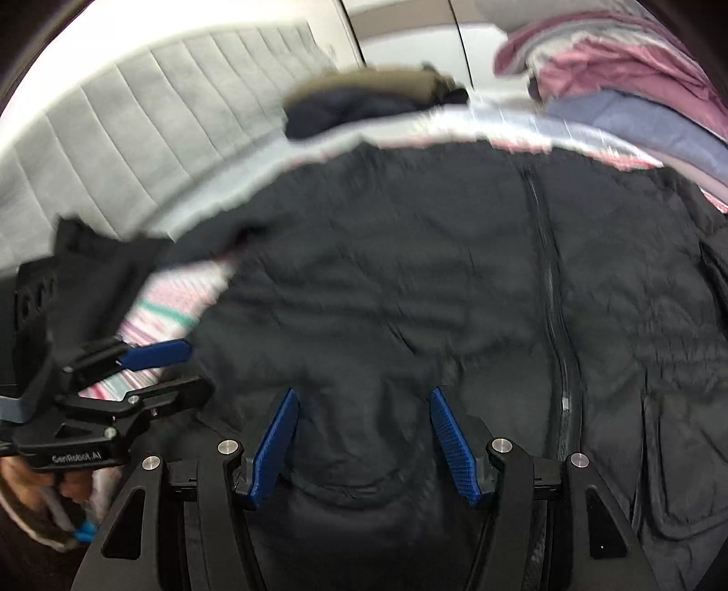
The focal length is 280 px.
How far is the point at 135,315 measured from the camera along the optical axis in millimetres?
345

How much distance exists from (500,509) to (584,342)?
0.120m

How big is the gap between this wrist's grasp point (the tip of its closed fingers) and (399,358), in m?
0.032

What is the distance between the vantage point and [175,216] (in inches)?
23.53

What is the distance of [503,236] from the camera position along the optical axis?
18.4cm

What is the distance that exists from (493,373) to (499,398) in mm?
15

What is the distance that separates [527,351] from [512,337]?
1.2 cm

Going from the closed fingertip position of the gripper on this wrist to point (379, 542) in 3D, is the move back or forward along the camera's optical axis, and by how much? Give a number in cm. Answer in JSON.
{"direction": "back", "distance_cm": 3.7}

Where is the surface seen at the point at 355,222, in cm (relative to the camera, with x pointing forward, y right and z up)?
(23.5, -0.7, 8.2)

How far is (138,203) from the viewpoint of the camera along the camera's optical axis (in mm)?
559

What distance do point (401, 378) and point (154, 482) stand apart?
120mm

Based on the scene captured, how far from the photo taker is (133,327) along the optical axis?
329mm

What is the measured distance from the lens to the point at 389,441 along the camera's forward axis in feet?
0.394

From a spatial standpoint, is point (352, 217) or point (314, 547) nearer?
point (314, 547)

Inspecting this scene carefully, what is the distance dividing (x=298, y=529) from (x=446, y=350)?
120 millimetres

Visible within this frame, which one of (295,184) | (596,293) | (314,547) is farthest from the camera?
(295,184)

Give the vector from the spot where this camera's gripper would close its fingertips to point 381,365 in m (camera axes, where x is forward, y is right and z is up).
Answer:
(0.020, 0.008, 0.010)

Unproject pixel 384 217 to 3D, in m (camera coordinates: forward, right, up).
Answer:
(0.228, 0.017, 0.084)

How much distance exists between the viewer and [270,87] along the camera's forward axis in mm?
821

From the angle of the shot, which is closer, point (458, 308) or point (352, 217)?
point (458, 308)

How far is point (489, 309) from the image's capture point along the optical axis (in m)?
0.156

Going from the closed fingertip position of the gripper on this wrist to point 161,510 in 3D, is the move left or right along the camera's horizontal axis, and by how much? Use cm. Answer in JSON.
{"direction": "left", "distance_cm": 5.6}

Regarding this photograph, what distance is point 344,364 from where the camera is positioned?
0.155 meters

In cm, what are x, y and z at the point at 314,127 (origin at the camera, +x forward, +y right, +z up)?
(71.5, -15.4, 58.1)

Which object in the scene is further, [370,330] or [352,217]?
[352,217]

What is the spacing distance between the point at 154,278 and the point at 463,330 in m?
0.502

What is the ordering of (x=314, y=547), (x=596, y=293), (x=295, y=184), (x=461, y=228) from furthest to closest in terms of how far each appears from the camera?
(x=295, y=184)
(x=461, y=228)
(x=596, y=293)
(x=314, y=547)
